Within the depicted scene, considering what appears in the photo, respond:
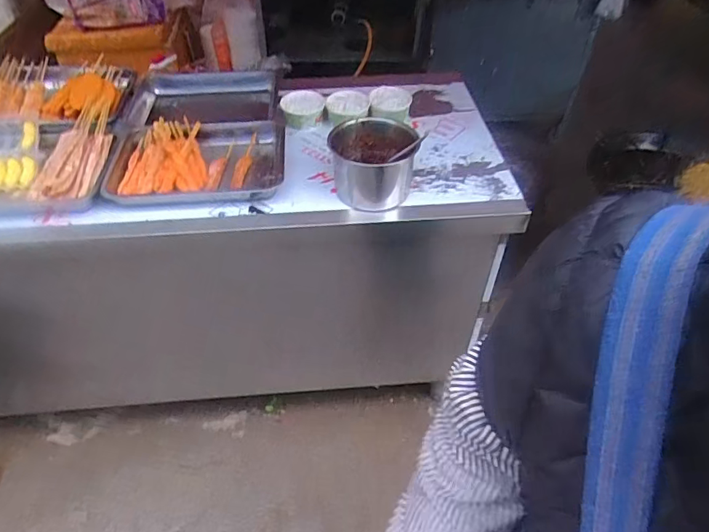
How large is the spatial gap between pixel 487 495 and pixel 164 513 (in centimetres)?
120.0

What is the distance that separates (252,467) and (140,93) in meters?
1.112

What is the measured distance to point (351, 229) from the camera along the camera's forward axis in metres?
0.975

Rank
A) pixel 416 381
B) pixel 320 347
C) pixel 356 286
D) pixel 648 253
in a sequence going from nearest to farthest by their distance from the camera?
pixel 648 253, pixel 356 286, pixel 320 347, pixel 416 381

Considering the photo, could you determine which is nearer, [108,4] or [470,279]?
[470,279]

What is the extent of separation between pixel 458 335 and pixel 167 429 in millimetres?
934

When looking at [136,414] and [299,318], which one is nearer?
[299,318]

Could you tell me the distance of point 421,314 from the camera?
1277 millimetres

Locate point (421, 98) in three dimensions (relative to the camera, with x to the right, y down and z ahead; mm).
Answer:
(192, -477, 1397)

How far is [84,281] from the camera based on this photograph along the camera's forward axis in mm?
1036

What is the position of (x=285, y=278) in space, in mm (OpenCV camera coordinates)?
(-156, 29, 1115)

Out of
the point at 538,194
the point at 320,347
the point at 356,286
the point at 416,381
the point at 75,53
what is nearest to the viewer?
the point at 356,286

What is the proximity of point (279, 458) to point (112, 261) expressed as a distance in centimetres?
80.8

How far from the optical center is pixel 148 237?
93.8 cm

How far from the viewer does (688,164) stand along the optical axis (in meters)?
1.784

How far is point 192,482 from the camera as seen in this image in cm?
141.0

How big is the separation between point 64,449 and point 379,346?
101.2 cm

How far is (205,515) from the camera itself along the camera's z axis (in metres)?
1.350

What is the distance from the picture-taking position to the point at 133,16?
2402 mm

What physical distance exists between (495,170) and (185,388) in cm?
99.9

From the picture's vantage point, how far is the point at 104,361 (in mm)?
1219

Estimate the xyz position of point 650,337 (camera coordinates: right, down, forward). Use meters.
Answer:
(0.121, 0.029, 0.200)

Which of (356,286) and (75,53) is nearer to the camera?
(356,286)
